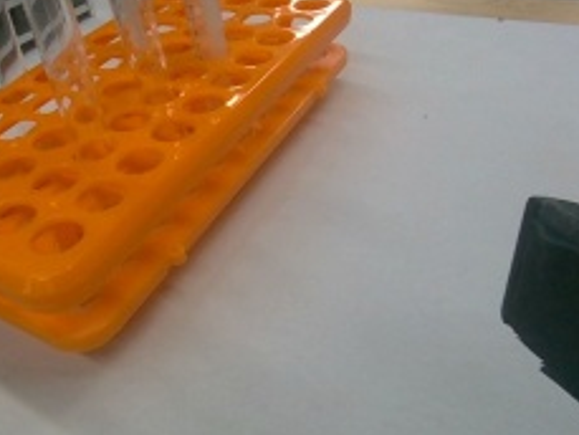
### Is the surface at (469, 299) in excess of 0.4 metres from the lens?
No

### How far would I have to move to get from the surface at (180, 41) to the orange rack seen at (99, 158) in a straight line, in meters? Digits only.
0.099

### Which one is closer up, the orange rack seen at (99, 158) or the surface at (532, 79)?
orange rack seen at (99, 158)

